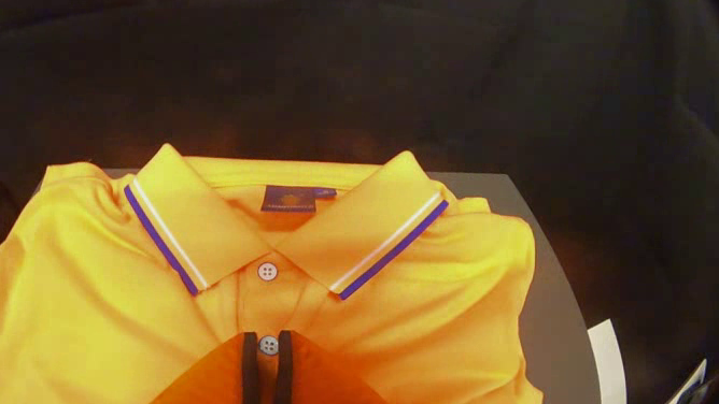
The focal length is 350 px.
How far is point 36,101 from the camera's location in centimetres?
40.6

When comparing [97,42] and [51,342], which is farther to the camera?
[97,42]

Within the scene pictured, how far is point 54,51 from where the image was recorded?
1.159 ft

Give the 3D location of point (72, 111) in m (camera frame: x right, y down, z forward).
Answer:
(-0.496, -0.195, 0.454)

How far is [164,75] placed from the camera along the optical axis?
469 mm

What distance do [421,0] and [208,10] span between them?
331 mm

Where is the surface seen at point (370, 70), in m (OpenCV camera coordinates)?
(0.029, -0.252, 0.560)

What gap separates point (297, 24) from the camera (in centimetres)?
46.7

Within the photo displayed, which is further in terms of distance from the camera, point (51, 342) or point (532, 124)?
point (532, 124)

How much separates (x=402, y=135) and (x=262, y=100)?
28.3 centimetres

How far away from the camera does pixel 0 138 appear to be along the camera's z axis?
16.73 inches

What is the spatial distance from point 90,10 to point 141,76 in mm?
163

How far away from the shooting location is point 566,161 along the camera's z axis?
0.871 m

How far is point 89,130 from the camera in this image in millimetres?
498

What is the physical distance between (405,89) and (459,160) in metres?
0.252

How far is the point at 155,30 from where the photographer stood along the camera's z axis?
0.404 meters

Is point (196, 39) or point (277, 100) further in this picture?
point (277, 100)

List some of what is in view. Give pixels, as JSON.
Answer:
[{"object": "folded yellow polo shirt", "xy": [85, 340]}]
